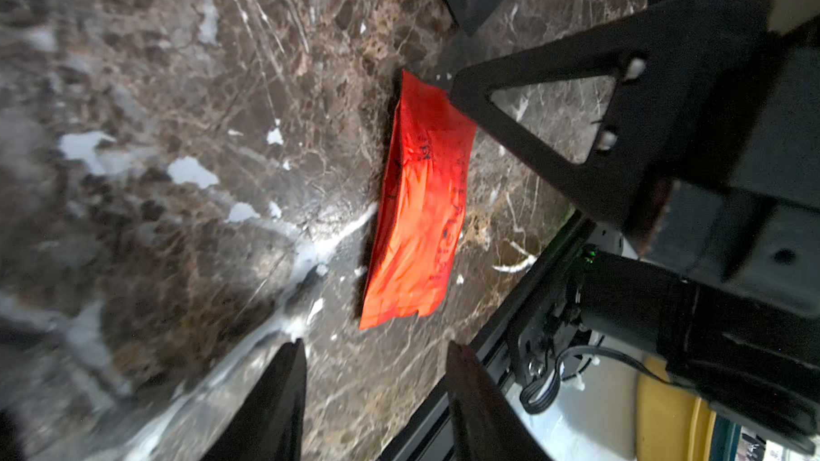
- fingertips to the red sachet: 6.2cm
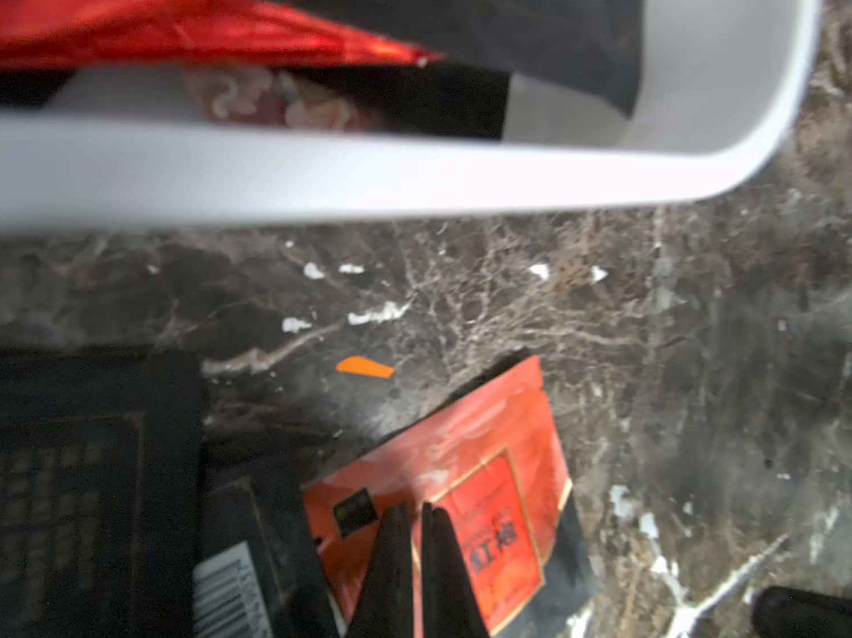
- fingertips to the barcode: 4.5cm
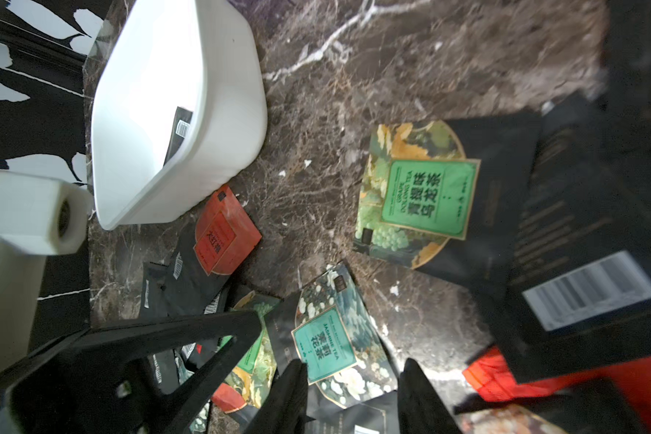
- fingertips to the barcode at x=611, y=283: 10.4cm
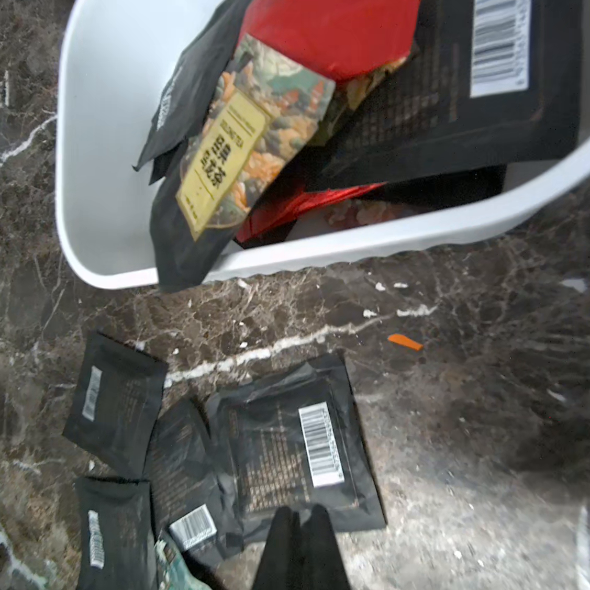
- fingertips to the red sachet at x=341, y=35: 14.4cm
